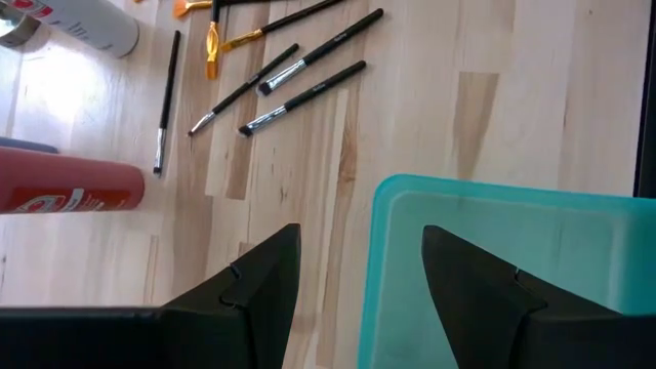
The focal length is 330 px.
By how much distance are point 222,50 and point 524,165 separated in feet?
0.981

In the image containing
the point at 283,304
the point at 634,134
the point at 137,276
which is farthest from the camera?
the point at 137,276

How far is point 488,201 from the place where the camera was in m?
0.272

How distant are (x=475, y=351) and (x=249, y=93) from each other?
0.303m

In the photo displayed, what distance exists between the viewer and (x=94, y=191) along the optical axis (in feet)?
0.952

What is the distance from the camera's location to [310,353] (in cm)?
29.8

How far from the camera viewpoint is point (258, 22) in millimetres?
327

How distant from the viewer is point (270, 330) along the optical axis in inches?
2.96

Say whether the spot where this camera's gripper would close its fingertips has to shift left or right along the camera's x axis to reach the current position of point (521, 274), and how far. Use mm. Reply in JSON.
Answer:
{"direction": "right", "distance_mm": 31}

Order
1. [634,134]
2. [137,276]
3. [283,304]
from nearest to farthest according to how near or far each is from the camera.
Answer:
[283,304] → [634,134] → [137,276]

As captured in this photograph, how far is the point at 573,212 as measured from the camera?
257 millimetres

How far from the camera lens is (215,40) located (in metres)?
0.330

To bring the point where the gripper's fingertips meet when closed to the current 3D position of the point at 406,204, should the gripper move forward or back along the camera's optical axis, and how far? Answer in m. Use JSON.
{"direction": "forward", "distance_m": 0.177}

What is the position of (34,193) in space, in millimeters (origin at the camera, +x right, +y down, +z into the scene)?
(-219, 4, 243)

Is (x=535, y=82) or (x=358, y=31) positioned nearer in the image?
(x=535, y=82)

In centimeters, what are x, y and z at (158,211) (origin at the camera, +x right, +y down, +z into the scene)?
(-17.7, 2.5, 34.1)

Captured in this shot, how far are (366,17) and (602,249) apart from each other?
270mm

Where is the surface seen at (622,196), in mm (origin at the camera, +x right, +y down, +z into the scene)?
(222, 7, 249)

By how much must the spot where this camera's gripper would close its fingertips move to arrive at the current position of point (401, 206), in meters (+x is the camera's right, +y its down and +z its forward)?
(0.051, -0.002, 0.177)

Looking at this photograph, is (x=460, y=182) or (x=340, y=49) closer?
(x=460, y=182)

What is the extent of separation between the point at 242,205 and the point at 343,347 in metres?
0.160

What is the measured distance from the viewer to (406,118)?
29.0 centimetres

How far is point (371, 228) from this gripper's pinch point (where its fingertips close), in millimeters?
185

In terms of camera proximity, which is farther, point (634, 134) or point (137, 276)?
point (137, 276)

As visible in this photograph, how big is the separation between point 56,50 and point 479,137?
47.1cm

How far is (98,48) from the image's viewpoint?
34.0cm
